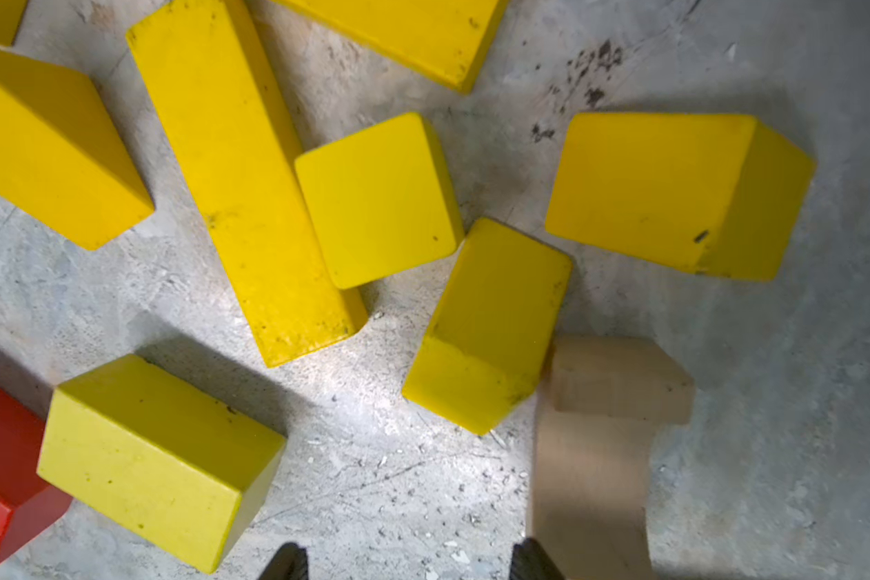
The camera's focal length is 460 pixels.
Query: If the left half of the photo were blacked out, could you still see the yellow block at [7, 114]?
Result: No.
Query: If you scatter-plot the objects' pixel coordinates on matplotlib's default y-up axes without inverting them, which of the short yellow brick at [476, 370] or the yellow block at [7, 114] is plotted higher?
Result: The short yellow brick.
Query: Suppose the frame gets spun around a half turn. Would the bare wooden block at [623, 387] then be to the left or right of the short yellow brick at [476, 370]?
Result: Left.
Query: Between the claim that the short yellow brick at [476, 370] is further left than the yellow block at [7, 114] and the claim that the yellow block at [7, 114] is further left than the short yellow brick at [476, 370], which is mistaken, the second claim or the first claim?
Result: The first claim.
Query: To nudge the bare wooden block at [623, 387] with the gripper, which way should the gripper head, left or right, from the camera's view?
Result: Right.
